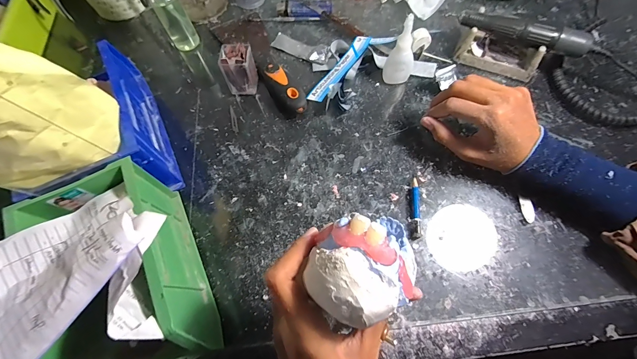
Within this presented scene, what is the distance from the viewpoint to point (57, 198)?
247mm

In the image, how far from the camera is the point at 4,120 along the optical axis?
0.183 m

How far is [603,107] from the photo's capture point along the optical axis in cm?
34.1

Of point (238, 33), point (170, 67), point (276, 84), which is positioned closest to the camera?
point (276, 84)

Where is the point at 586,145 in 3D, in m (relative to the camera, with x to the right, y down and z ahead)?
(0.311, -0.040, 0.324)

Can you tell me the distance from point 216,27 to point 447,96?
343mm

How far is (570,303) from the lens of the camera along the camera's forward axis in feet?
0.859

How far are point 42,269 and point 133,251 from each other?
81 millimetres

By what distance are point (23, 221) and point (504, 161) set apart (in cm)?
42.7

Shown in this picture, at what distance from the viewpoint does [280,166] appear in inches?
13.18

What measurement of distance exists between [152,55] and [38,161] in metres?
0.352

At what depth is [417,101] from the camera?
1.188ft

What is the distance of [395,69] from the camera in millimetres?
351

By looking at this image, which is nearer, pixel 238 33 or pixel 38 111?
pixel 38 111

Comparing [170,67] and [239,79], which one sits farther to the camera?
[170,67]

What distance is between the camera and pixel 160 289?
0.205 m

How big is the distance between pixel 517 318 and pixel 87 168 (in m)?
0.401

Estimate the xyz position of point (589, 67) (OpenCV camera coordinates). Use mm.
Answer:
(357, -147, 368)

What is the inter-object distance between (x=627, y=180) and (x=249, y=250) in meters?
0.365

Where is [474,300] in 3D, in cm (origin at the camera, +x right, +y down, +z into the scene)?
(14.8, 11.4, 26.7)

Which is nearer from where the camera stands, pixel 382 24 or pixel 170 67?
pixel 382 24

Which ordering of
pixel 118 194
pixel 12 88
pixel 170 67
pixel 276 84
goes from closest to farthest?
pixel 12 88 < pixel 118 194 < pixel 276 84 < pixel 170 67

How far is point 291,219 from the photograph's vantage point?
31.0 centimetres
